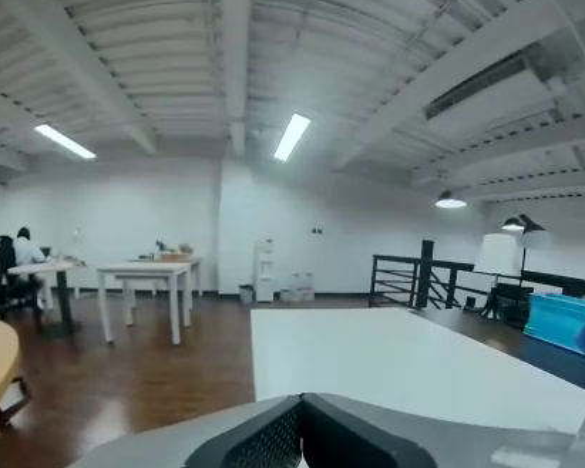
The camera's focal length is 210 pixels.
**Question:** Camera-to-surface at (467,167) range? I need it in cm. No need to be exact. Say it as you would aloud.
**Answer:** three hundred twenty-one centimetres

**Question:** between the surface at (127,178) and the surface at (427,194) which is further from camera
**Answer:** the surface at (427,194)

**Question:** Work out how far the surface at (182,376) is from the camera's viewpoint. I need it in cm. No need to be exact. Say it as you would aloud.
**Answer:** one hundred twenty-nine centimetres

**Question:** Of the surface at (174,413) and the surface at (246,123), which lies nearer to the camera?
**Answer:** the surface at (174,413)

